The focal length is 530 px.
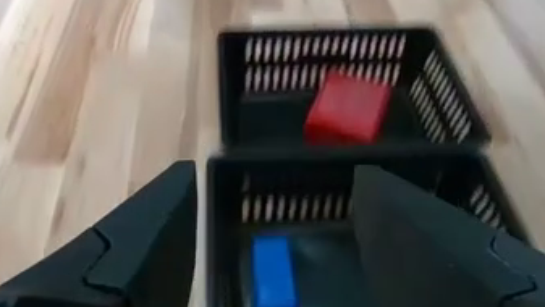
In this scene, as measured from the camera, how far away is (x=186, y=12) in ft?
1.576

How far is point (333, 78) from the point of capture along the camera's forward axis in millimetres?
381

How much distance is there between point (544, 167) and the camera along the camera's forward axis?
37.8 cm

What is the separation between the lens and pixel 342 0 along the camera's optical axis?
1.654 feet

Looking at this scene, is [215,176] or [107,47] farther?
[107,47]

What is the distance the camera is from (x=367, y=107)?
0.363 m

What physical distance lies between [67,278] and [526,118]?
410 mm

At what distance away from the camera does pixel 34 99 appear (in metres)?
0.393

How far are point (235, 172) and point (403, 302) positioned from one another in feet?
0.716

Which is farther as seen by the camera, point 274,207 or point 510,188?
point 510,188

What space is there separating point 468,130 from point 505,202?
0.178 feet

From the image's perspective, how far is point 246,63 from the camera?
0.388m

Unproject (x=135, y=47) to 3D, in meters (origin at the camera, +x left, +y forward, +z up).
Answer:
(0.120, 0.442, 0.092)

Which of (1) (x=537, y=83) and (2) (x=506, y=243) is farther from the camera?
(1) (x=537, y=83)

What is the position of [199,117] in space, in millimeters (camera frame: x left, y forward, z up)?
(55, 392, 28)

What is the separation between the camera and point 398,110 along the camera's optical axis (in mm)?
403

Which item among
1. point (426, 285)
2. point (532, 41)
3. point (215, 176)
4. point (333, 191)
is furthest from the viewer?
point (532, 41)

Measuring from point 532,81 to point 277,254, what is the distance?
30.0 centimetres

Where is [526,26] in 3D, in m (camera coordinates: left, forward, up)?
(-0.231, 0.488, 0.117)

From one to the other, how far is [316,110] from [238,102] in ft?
0.226

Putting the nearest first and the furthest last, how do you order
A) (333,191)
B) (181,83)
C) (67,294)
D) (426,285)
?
(67,294) → (426,285) → (333,191) → (181,83)

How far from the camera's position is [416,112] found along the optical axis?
39.7 cm

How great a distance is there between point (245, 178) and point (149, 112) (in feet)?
0.405
